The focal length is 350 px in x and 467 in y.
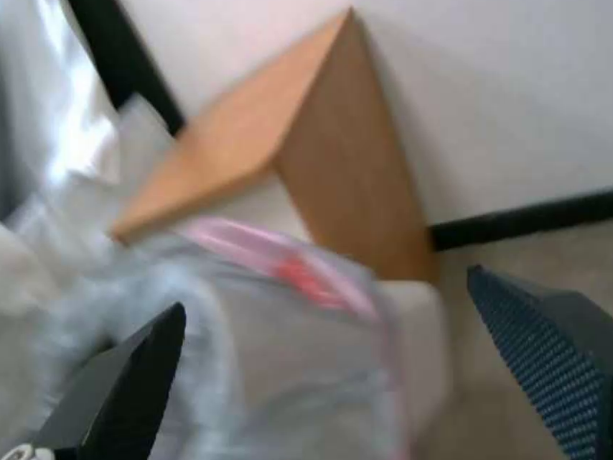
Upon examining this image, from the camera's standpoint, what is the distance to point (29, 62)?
0.661 m

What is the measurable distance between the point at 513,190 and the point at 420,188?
170mm

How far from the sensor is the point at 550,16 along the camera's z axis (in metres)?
0.499

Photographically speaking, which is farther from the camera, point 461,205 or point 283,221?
point 461,205

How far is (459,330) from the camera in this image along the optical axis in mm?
667

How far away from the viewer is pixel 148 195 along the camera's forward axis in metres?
0.573

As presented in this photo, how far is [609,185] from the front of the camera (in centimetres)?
59.4

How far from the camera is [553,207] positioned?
649 millimetres

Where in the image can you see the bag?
(281, 351)

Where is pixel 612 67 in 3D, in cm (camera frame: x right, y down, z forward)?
(44.0, -17.5, 50.5)

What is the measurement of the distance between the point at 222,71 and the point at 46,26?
0.336m

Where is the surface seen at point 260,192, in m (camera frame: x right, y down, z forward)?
(-0.055, -0.033, 0.413)

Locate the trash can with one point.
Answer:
(420, 329)

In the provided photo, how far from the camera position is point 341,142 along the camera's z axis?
49.7 cm

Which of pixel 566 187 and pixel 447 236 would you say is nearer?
pixel 566 187

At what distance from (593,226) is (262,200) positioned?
61.6cm

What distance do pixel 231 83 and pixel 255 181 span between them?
44.0 centimetres

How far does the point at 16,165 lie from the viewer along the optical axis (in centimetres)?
68.3

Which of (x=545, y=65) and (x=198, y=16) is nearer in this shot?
(x=545, y=65)
